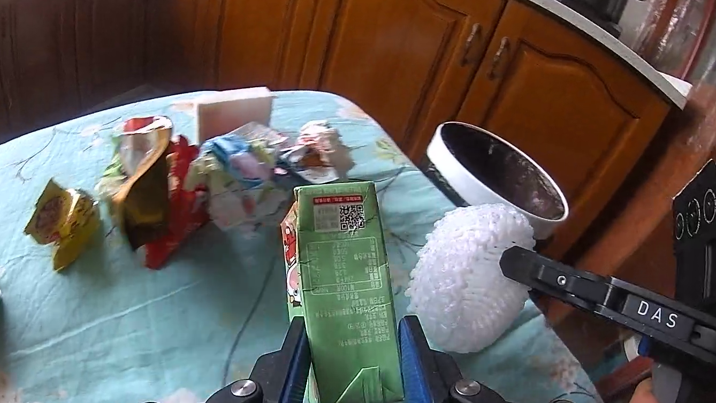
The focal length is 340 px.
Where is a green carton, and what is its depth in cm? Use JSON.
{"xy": [337, 271], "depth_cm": 11.8}
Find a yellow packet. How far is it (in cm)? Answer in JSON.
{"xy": [76, 210], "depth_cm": 17.2}
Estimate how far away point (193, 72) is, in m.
0.998
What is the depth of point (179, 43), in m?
0.946
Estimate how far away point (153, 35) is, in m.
0.970
